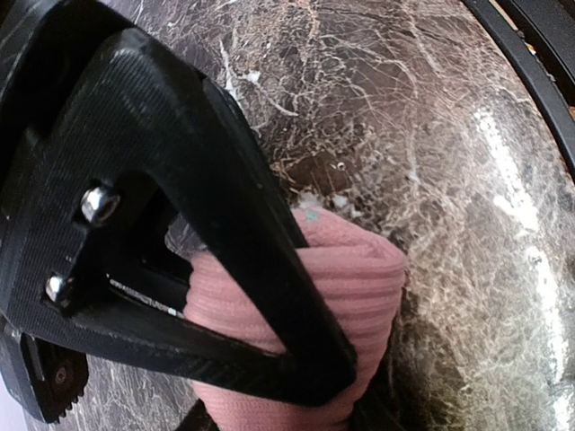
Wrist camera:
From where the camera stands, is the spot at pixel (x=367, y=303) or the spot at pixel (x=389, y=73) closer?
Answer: The spot at pixel (x=367, y=303)
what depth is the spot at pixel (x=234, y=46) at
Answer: 6.0 inches
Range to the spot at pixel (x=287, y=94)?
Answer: 5.0 inches
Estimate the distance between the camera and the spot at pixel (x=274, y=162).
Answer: 4.9 inches
